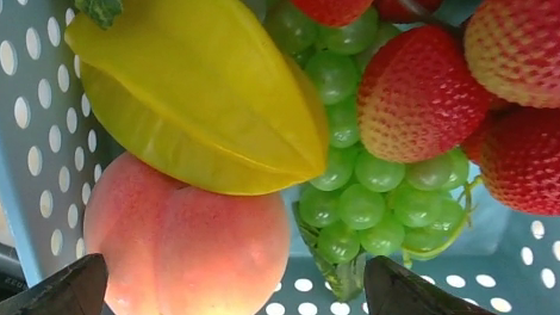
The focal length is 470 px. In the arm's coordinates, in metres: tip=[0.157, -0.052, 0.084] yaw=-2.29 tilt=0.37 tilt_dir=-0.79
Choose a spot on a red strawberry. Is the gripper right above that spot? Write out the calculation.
Red strawberry: pixel (422, 103)
Where the gripper would land: (236, 265)
Error right in the picture ≈ 0.051 m
Error up in the picture ≈ 0.053 m
Picture right, in the arm's axes = (cos(yaw), sin(yaw)) = (cos(-2.29), sin(-2.29)) = (-0.659, -0.752)
Picture up, in the arm's axes = (-sin(yaw), cos(yaw)) = (0.752, -0.659)
Move = error right * picture right + error up * picture up = 0.051 * (-0.659, -0.752) + 0.053 * (0.752, -0.659) = (0.006, -0.073) m
Target = tip + move = (0.157, -0.052) + (0.006, -0.073) = (0.163, -0.125) m
Length of the move = sqrt(0.006^2 + (-0.073)^2) = 0.073 m
Lined up (within 0.02 m)? 0.073 >= 0.02, so no
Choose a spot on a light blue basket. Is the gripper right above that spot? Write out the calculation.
Light blue basket: pixel (530, 270)
Where the gripper would land: (236, 265)
Error right in the picture ≈ 0.135 m
Error up in the picture ≈ -0.039 m
Picture right, in the arm's axes = (cos(yaw), sin(yaw)) = (cos(-2.29), sin(-2.29)) = (-0.659, -0.752)
Picture up, in the arm's axes = (-sin(yaw), cos(yaw)) = (0.752, -0.659)
Move = error right * picture right + error up * picture up = 0.135 * (-0.659, -0.752) + (-0.039) * (0.752, -0.659) = (-0.118, -0.076) m
Target = tip + move = (0.157, -0.052) + (-0.118, -0.076) = (0.039, -0.128) m
Length of the move = sqrt((-0.118)^2 + (-0.076)^2) = 0.140 m
Lined up (within 0.02 m)? 0.140 >= 0.02, so no
